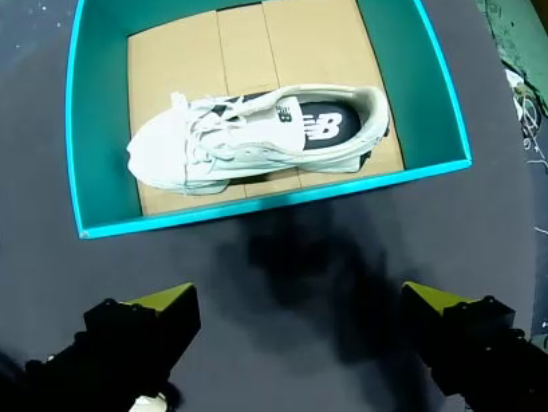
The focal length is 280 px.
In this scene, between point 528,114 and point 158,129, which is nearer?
point 158,129

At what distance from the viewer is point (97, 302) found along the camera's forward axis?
0.362 m

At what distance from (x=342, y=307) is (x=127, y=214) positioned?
0.299 meters

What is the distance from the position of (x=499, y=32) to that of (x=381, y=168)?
5.639 ft

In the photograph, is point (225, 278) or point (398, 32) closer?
point (398, 32)

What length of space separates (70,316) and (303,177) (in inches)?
17.48

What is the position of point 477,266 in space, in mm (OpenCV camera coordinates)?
(320, 103, 361)

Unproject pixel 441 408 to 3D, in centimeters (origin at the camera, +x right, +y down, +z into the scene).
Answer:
(30.4, 39.8, 36.8)

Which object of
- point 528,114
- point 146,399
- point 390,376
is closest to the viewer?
point 146,399

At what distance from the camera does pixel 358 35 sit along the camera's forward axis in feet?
1.112

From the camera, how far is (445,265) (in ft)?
1.180

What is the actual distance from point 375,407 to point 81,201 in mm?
504

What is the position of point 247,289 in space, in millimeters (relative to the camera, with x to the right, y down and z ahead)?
(-36, 108, 359)

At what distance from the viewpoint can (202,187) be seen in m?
0.308

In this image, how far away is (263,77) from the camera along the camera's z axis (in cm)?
34.3

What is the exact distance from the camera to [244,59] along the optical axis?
34.1cm

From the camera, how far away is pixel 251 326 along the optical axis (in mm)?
361

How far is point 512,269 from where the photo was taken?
0.362 m

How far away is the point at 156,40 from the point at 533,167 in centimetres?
181.6

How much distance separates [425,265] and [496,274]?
160 mm

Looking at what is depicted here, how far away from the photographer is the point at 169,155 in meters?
0.279

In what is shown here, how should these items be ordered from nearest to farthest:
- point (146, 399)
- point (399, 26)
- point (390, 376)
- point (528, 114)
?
point (399, 26) → point (146, 399) → point (390, 376) → point (528, 114)

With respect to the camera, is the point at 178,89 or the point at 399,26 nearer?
the point at 399,26
